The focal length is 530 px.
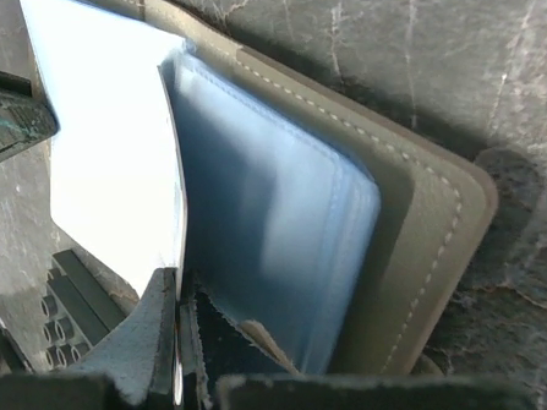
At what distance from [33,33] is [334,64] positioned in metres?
0.12

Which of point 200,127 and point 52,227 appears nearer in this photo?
point 200,127

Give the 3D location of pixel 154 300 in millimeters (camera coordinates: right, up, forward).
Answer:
(-26, -21, 112)

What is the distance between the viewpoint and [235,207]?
12.7cm

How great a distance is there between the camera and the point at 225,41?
0.12 metres

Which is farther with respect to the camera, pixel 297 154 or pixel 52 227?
pixel 52 227

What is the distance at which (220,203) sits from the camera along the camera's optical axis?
0.13m

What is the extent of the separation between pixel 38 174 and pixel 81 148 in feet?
0.27

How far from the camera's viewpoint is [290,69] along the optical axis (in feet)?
0.36

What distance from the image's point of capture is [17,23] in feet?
0.70

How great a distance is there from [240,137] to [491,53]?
53mm

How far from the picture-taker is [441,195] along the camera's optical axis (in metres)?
0.09

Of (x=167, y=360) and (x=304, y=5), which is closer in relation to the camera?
(x=167, y=360)

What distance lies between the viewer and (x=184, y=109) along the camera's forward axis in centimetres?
13.0

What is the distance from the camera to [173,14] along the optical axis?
5.07 inches

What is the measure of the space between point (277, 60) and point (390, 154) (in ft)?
0.11

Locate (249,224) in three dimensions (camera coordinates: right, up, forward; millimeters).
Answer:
(-6, -5, 125)

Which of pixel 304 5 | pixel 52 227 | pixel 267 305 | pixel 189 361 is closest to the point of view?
pixel 189 361

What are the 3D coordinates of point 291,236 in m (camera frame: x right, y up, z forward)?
(0.004, -0.007, 0.115)

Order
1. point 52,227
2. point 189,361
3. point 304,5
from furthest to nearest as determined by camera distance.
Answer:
1. point 52,227
2. point 304,5
3. point 189,361

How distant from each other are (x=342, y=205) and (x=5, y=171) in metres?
0.25

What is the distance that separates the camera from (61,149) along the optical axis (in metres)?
0.19
